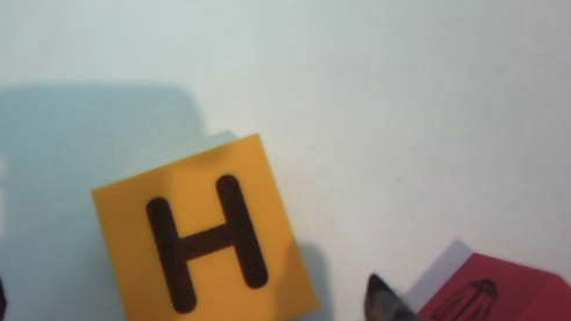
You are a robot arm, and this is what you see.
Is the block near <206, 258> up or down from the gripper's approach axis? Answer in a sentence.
To aim directly at the block near <206, 258>, the end effector must shift, in its own frame, down.

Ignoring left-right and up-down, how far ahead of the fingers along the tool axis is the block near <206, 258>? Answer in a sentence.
The fingertips would draw even with the block near <206, 258> after a forward move of 3.7 centimeters.

